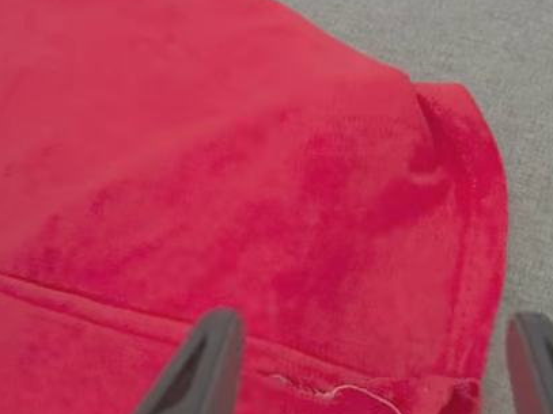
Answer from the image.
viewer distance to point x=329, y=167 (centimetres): 23
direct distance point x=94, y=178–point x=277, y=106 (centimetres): 7
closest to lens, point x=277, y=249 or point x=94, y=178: point x=277, y=249
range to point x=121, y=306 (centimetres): 23
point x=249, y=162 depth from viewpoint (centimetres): 24
